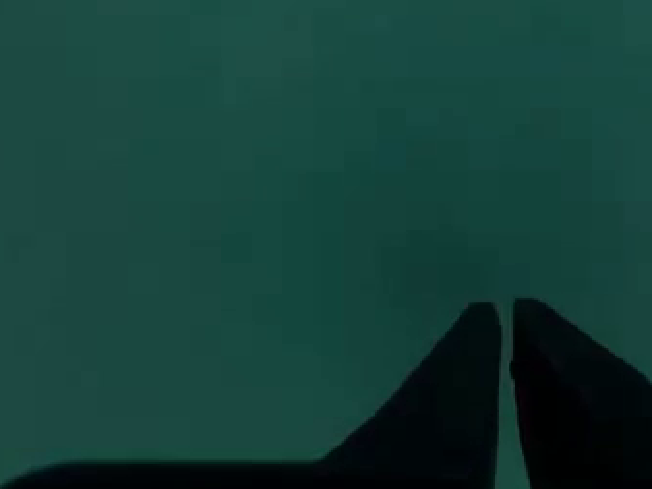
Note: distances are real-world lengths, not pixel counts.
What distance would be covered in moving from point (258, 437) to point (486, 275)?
0.185ft

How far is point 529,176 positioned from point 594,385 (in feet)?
0.175

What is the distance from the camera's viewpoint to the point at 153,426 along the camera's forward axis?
0.442ft

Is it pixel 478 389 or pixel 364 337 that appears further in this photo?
pixel 364 337

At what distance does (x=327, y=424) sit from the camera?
0.129 m

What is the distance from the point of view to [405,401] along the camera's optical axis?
0.067 metres

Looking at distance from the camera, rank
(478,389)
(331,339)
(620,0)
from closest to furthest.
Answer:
(478,389) → (620,0) → (331,339)

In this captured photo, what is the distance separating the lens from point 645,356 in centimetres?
11.6

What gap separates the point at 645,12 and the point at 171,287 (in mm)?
101

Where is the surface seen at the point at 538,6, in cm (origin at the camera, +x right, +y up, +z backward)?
(3.7, 4.2, -10.3)

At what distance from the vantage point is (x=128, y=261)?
128mm

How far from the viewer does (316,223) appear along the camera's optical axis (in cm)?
11.9

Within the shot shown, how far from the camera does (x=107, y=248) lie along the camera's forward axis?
0.422 ft

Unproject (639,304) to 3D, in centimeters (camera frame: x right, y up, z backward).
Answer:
(6.0, -1.2, -11.3)

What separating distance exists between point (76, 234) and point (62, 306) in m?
0.015

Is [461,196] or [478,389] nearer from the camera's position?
[478,389]

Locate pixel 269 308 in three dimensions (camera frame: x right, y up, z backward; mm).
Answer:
(-10, -12, -125)

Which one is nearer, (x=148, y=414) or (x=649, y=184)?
(x=649, y=184)

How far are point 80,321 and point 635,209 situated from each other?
10.9 centimetres

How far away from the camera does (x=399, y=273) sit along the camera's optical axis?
4.69 inches

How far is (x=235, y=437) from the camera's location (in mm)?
133

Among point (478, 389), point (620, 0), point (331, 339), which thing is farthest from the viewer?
point (331, 339)

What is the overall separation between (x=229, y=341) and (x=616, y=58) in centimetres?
9.0
